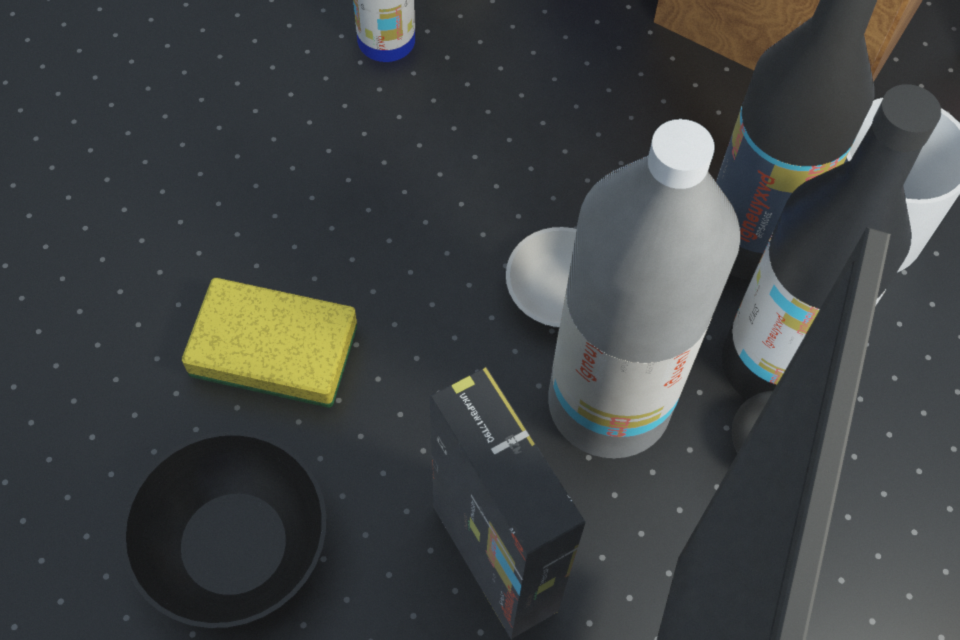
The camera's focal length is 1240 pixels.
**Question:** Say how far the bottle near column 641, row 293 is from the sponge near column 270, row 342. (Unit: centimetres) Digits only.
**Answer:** 31.6

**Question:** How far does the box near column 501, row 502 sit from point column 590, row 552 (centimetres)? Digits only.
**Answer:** 20.3

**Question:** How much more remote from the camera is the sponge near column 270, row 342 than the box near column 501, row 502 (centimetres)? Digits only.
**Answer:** 22.0

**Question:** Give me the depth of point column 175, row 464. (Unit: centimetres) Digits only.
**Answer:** 81.6

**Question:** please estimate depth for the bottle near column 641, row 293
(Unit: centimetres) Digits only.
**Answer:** 65.2

